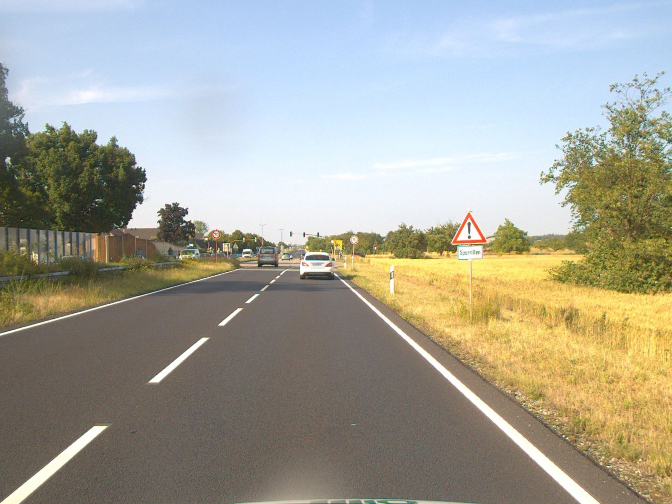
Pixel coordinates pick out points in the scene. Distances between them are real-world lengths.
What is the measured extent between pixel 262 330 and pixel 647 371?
22.8 ft

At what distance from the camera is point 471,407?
22.3ft

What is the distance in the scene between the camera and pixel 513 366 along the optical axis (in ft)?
31.2

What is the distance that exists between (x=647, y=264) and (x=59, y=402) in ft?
80.9

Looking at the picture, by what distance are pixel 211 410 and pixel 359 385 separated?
6.50ft

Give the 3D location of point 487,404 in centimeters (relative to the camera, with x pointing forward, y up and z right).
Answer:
(684, -146, 152)

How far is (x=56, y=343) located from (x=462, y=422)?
755 centimetres

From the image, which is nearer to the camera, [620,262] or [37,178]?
[620,262]

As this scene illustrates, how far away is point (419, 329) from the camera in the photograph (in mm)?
13581

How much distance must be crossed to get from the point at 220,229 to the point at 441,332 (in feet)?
123

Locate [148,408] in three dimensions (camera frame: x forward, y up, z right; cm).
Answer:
(652, -144, -180)

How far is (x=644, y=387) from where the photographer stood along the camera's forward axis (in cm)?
814

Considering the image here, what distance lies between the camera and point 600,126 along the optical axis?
1098 inches

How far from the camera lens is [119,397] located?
279 inches

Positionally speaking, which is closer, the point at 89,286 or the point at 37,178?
the point at 89,286

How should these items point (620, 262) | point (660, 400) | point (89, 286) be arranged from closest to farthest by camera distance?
point (660, 400) < point (89, 286) < point (620, 262)

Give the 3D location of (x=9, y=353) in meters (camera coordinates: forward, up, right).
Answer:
(9.97, -1.43, -4.82)

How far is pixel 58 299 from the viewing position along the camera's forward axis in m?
17.9

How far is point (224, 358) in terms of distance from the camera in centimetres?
955

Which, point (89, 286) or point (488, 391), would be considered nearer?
point (488, 391)

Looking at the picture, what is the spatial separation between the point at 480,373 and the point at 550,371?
985 millimetres

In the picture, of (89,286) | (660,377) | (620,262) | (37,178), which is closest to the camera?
(660,377)

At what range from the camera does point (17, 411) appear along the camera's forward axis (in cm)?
641
